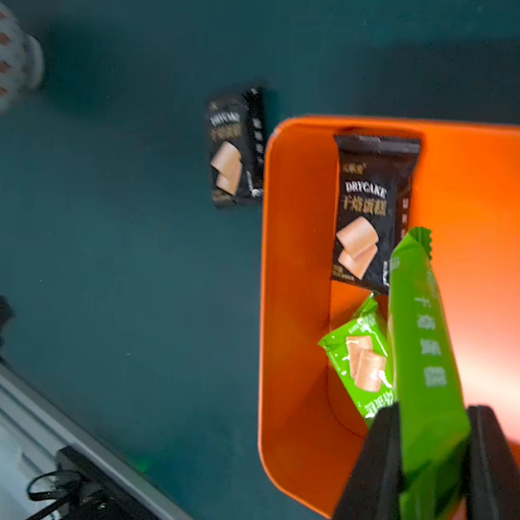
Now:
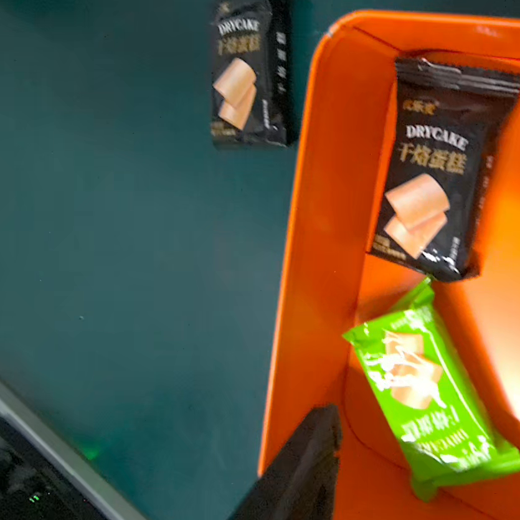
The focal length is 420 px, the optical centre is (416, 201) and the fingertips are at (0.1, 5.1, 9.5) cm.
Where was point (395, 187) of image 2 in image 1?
[342, 229]
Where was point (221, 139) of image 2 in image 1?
[220, 202]
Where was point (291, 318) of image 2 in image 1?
[272, 333]
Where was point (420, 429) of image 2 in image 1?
[377, 407]
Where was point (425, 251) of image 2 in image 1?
[366, 273]
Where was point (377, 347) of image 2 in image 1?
[342, 348]
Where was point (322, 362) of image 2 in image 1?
[305, 364]
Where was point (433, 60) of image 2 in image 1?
[361, 133]
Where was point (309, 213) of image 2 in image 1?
[280, 257]
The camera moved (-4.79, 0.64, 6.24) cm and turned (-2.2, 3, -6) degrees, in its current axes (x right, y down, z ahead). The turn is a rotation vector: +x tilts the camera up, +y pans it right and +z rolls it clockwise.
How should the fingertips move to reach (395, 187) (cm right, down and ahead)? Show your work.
Match in image 1: (342, 229)
Lens distortion: small
Corrected for the turn = (342, 229) rotated by (2.2, -3, 6) degrees = (318, 204)
Parallax in x = 318 - 395 = -77 px
Pixels from centre = 318 - 416 = -98 px
Depth = (focal length * move right - pixels from centre * move ahead) / parallax = (420 * (-4.79) - (-98) * 6.24) / (-77) = (-2011.8 - (-611.52)) / (-77) = -1400.28 / (-77) = 18.2 cm
Right of the camera = (x - centre x) * depth / focal length = (395 - 416) * 18.2 / 420 = -0.9 cm
Down from the camera = (y - centre y) * depth / focal length = (187 - 201) * 18.2 / 420 = -0.6 cm
From the fingertips = (right, down, depth) - fingertips = (-0.9, -0.6, 18.2) - (0.1, 5.1, 9.5) = (-1.0, -5.7, 8.7) cm
If I closed now, would that point be between the fingertips? no
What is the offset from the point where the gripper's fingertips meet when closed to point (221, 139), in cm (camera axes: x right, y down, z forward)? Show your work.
Match in image 1: (220, 202)
Lens distortion: small
Corrected for the turn = (220, 202) rotated by (2.2, -3, 6) degrees = (194, 163)
Parallax in x = 194 - 221 = -27 px
Pixels from centre = 194 - 416 = -222 px
Depth = (focal length * move right - pixels from centre * move ahead) / parallax = (420 * (-4.79) - (-222) * 6.24) / (-27) = (-2011.8 - (-1385.28)) / (-27) = -626.52 / (-27) = 23.2 cm
Right of the camera ≈ -10.8 cm
Down from the camera ≈ -3.2 cm
From the fingertips = (right, down, depth) - fingertips = (-10.8, -3.2, 23.2) - (0.1, 5.1, 9.5) = (-10.9, -8.3, 13.7) cm
If I closed now, would that point be between the fingertips? no
